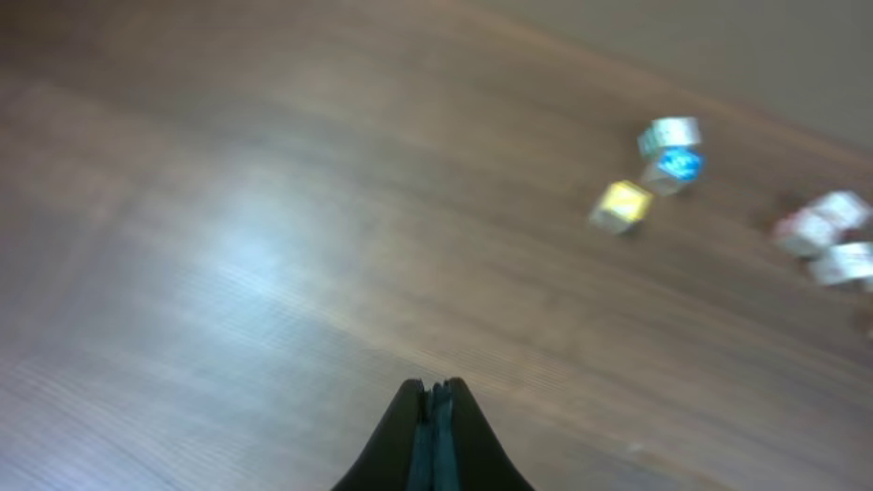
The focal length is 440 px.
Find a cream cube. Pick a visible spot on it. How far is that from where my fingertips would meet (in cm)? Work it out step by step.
Where the fingertips would meet: pixel (432, 403), depth ~ 9.5 cm
Cream cube: pixel (622, 206), depth ~ 39.1 cm
Forward = object depth - fingertip depth = 39.1 - 9.5 = 29.6 cm
Right of the fingertips ~ 16.5 cm
Down from the fingertips ~ -6.9 cm
Distance = sqrt(forward**2 + right**2 + down**2) = sqrt(29.6**2 + 16.5**2 + (-6.9)**2) = 34.6 cm
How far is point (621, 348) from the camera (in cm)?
37.8
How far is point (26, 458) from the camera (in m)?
0.318
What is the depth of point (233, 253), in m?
0.381
